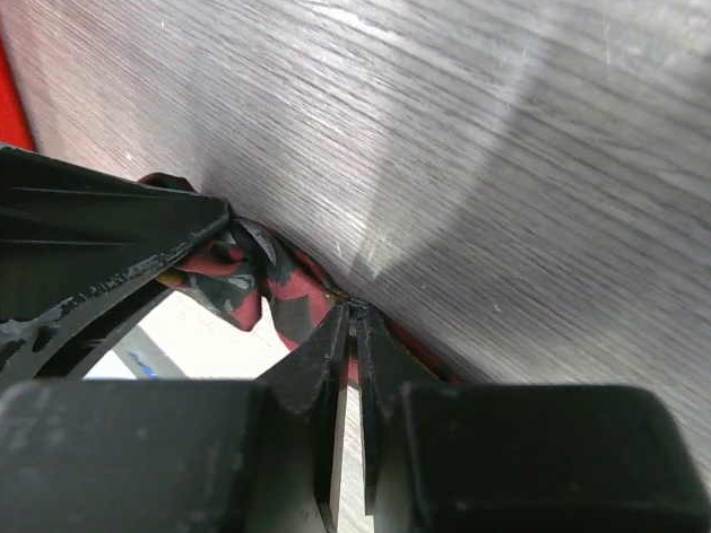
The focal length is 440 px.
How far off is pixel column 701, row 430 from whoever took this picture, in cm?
9.7 cm.

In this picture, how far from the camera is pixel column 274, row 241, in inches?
6.3 in.

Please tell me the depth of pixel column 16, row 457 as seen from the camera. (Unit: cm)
3.2 cm.

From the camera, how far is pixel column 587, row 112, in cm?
8.3 cm.

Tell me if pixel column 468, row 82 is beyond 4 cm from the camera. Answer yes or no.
Yes.

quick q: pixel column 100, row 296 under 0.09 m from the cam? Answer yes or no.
No.

